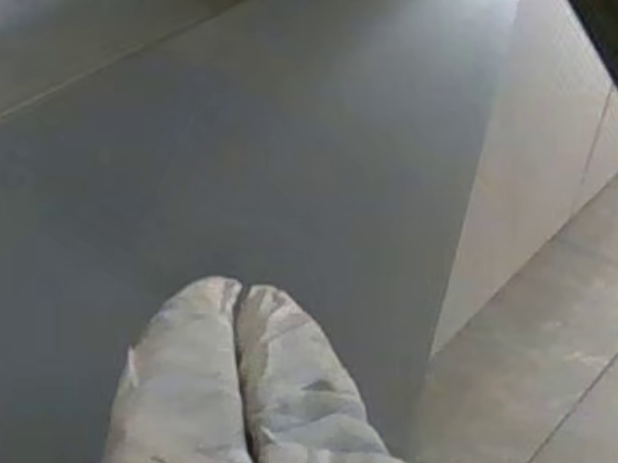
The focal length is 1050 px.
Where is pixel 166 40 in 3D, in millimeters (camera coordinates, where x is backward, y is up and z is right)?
(-548, 97, -75)

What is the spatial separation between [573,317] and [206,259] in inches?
46.69

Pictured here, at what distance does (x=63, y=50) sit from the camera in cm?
51.8

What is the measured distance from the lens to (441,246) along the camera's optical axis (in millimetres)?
1060

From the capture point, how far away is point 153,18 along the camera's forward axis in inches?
21.96

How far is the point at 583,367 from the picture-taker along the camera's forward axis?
165.3 centimetres

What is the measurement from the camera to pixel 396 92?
82.2 centimetres

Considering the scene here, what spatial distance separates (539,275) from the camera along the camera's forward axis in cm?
180.3

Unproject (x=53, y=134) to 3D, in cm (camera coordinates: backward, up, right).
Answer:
(-49.7, 4.7, -12.3)

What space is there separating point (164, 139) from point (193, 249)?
3.80 inches

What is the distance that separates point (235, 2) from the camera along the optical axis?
23.44 inches

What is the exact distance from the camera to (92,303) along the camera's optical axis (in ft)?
1.874

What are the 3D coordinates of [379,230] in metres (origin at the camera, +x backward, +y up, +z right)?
(-0.907, -0.001, 0.054)

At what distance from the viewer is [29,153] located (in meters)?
0.487
